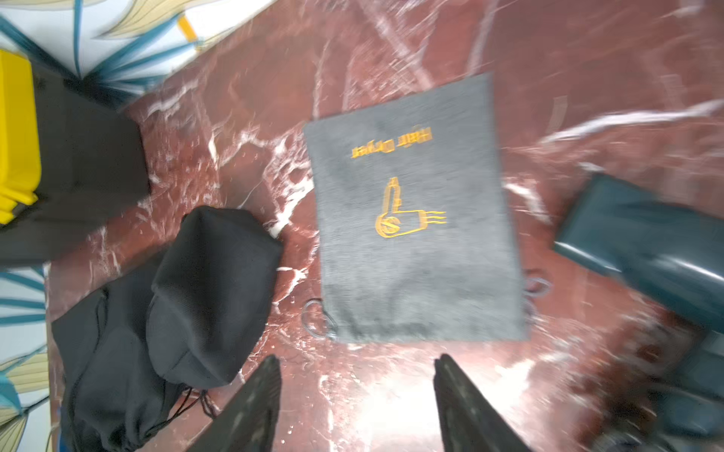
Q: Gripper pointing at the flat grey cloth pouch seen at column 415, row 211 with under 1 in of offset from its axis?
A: No
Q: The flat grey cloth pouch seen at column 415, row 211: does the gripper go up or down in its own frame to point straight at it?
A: down
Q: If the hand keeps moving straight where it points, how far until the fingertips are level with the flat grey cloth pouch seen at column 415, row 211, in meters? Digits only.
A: 0.194
